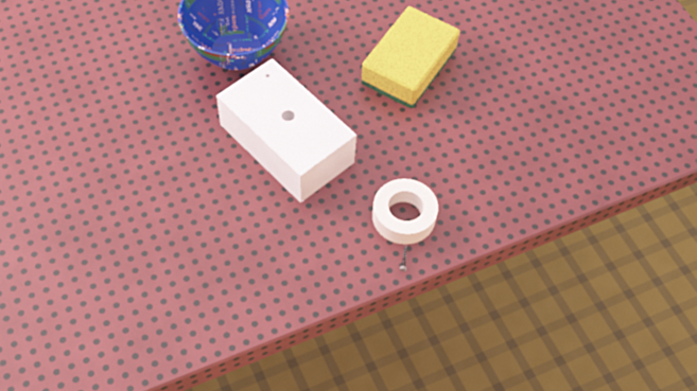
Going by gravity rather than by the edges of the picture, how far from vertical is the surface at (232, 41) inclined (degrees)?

90 deg

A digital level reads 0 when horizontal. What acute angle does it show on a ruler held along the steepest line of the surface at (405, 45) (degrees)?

0 deg

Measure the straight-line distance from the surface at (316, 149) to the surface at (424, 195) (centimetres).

10cm

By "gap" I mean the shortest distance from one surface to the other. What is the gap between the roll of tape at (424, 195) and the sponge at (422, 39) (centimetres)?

9cm

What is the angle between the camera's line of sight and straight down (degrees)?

32 deg

